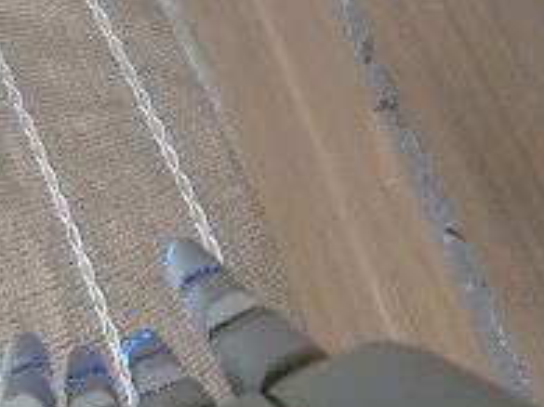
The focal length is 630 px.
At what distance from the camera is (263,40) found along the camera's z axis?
1.436 ft

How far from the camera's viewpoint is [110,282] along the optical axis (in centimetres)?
51.5

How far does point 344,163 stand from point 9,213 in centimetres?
30.8

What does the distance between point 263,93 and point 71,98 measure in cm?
20.9

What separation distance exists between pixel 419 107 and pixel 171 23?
383 mm

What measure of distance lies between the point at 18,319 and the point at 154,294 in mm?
119

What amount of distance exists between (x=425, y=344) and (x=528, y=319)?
8.7 centimetres

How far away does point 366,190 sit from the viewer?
35.4 cm

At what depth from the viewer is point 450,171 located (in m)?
0.278

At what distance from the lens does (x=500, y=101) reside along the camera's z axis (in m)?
0.241

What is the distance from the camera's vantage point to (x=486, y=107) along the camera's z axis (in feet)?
0.815

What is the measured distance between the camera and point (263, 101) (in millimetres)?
472

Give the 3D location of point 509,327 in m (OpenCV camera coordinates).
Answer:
(0.082, 0.045, 0.269)

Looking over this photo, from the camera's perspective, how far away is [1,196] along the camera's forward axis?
1.738 ft

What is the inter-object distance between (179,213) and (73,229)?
9.3cm

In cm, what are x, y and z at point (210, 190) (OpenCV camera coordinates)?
(-5.7, -1.0, 56.0)

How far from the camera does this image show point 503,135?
0.243 metres

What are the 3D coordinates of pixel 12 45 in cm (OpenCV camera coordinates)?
(-25.3, -14.5, 58.9)
